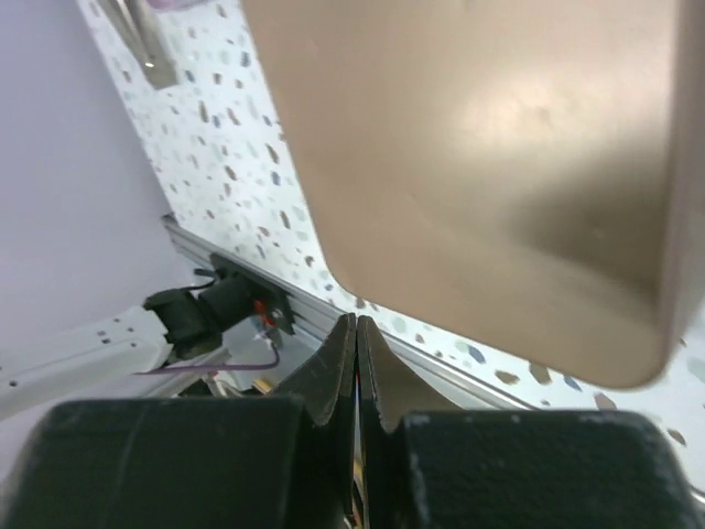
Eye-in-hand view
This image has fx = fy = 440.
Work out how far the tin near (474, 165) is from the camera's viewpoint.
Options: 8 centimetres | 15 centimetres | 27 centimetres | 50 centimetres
15 centimetres

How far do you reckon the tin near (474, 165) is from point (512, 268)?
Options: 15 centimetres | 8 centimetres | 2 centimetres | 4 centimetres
4 centimetres

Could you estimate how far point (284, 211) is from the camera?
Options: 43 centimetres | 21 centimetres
43 centimetres

